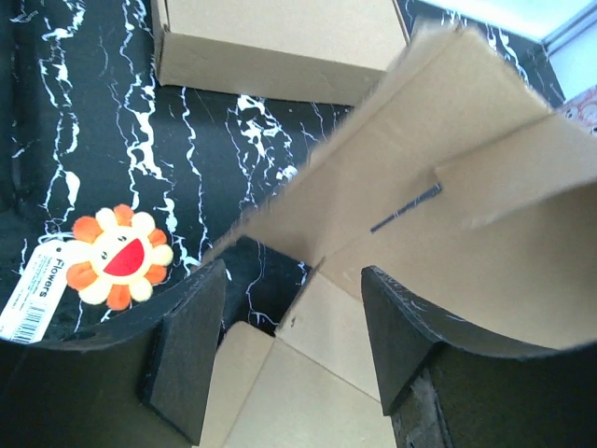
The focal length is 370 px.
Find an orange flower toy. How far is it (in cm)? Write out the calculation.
Position in the image: (121, 254)
Endpoints: (97, 212), (133, 300)
Apparent size = √((133 - 97)² + (300 - 212)²) = 95 px
True size ≈ 6.5 cm
Depth = focal length · true size / apparent size = 370 · 6.5 / 95 = 25.3 cm
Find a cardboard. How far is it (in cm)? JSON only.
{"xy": [322, 51], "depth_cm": 33.5}
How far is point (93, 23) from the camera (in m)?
0.317
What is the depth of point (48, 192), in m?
0.259
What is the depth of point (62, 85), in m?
0.288
